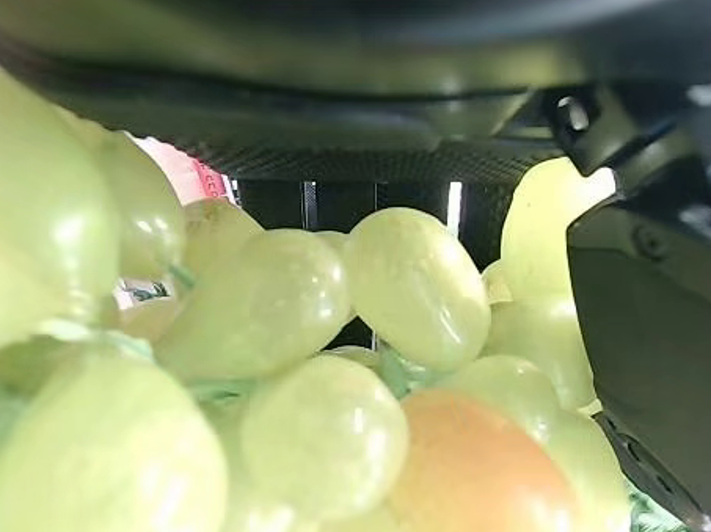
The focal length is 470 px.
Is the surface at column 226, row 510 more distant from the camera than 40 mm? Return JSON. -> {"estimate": true}
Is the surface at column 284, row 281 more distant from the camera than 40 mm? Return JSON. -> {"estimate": true}
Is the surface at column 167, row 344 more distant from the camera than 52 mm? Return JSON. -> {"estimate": true}
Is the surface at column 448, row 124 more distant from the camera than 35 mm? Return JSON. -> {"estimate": true}
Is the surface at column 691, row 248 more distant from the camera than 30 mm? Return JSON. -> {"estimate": true}
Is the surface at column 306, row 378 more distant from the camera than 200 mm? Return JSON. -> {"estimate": false}
